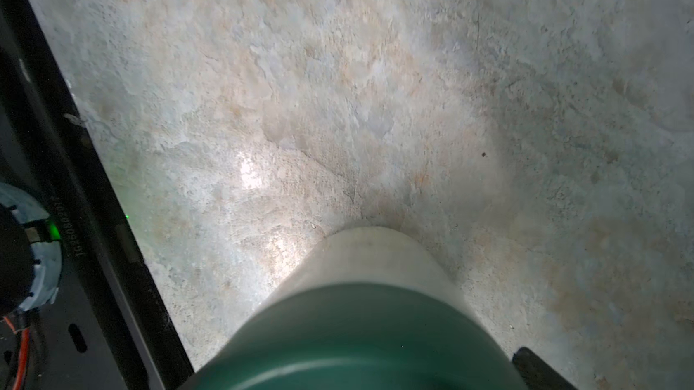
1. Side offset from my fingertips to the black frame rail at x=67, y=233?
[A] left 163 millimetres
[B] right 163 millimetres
[A] left 163 millimetres
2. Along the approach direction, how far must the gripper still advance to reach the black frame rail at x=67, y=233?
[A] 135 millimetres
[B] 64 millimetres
[B] 64 millimetres
